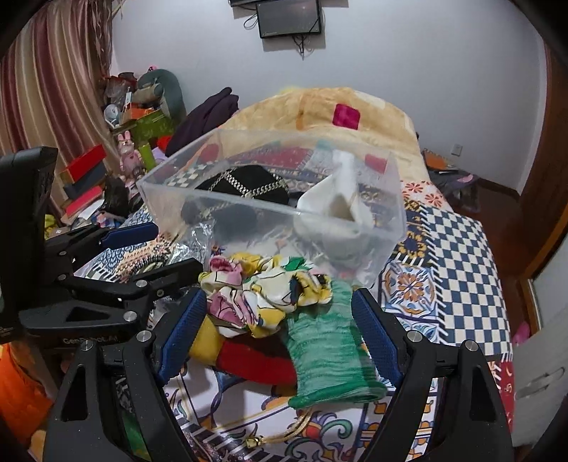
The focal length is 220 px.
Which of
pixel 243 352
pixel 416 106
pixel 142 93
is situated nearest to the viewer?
pixel 243 352

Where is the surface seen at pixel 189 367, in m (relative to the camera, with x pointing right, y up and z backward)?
(-0.070, -0.104, -0.141)

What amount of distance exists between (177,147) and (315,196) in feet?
2.579

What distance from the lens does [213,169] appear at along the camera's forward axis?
31.4cm

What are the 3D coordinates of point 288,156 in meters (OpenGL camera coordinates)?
(0.015, 0.112, -0.298)

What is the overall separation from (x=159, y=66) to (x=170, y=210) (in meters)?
1.967

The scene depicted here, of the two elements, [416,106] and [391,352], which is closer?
[391,352]

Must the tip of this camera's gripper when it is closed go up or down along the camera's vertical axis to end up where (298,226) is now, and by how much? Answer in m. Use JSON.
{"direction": "up", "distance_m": 0.043}

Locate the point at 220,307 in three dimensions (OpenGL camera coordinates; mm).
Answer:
(-31, -39, -113)

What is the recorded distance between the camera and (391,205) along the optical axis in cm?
17.7

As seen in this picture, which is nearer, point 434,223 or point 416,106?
point 434,223

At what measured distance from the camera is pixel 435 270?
0.634 feet

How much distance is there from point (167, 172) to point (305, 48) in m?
1.422

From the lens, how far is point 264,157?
12.30 inches

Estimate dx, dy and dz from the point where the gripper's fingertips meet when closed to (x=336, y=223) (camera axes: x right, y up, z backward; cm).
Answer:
(3.8, 4.5, -1.4)

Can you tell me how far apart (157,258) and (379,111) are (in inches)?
29.71

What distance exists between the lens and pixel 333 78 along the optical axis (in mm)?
1144

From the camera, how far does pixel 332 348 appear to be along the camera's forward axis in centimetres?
11.3

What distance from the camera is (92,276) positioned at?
20.3 centimetres

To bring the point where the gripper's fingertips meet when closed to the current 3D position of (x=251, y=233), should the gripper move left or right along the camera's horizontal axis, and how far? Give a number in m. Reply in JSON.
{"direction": "left", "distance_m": 0.023}

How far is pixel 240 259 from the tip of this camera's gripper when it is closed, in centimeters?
4.2

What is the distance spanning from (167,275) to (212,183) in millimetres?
158

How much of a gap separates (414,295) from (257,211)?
166 millimetres

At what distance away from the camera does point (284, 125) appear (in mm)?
645

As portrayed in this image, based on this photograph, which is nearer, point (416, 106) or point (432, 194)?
point (432, 194)

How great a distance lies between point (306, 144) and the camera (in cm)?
27.2

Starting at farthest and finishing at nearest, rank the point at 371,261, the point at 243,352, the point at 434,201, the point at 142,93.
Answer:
the point at 142,93 > the point at 434,201 > the point at 371,261 > the point at 243,352
